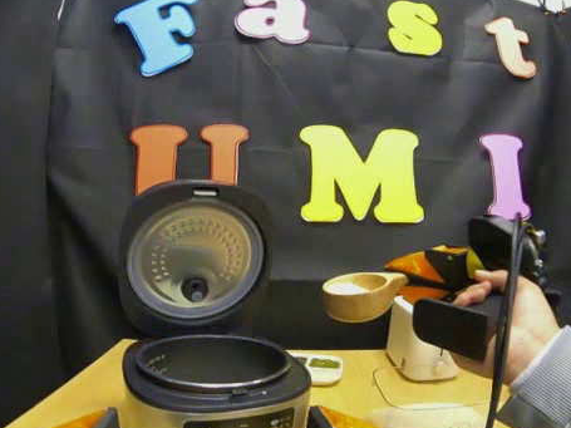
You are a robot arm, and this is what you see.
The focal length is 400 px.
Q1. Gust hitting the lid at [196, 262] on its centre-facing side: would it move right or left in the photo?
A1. left

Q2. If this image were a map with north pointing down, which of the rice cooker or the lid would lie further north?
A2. the rice cooker

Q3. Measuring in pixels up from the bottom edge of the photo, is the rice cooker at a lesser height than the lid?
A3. yes

